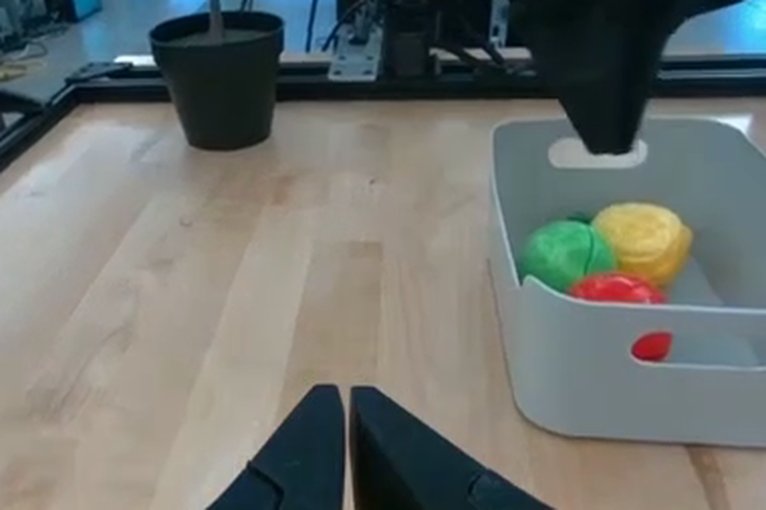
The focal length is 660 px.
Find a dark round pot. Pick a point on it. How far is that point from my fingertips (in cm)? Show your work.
Where the fingertips would meet: pixel (350, 421), depth ≈ 11.0 cm
Dark round pot: pixel (218, 75), depth ≈ 54.6 cm
Ahead = object depth − fingertip depth = 54.6 − 11.0 = 43.6 cm
Right of the fingertips ≈ -6.9 cm
Down from the fingertips ≈ -21.3 cm
Straight-line distance = √(ahead² + right² + down²) = √(43.6² + (-6.9)² + (-21.3)²) = 49.0 cm
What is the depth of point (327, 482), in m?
0.071
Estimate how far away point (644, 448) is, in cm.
29.2
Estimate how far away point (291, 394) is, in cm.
33.7
